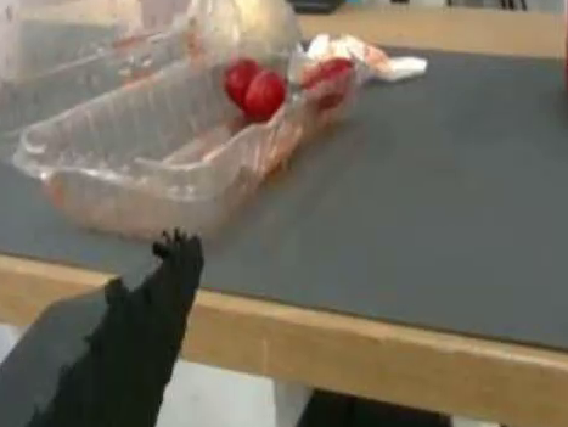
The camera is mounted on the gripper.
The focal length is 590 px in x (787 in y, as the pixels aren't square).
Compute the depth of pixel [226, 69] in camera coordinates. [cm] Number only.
39.2
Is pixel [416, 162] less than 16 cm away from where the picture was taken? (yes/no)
No
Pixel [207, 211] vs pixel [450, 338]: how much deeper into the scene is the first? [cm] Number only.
5.9
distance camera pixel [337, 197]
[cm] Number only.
30.5
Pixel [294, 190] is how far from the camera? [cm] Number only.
31.2
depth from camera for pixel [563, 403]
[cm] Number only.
19.5
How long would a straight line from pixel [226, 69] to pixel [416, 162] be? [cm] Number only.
13.3
